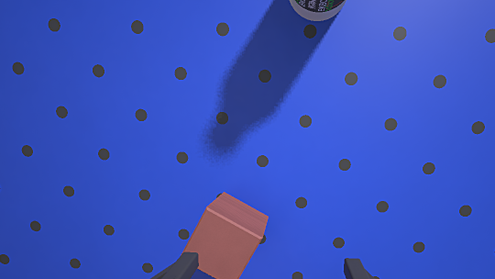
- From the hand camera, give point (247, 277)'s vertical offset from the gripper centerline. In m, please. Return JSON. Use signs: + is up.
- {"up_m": -0.082}
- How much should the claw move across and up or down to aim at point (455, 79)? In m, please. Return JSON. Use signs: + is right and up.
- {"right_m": 0.157, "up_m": 0.115}
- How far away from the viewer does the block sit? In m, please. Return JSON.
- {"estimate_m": 0.182}
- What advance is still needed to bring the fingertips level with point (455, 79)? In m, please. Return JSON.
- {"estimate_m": 0.107}
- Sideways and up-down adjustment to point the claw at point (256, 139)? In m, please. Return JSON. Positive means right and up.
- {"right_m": -0.023, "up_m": 0.061}
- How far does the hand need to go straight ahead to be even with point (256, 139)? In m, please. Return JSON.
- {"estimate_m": 0.105}
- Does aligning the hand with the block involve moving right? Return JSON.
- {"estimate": false}
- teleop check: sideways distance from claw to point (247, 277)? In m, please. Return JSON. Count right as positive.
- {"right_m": -0.033}
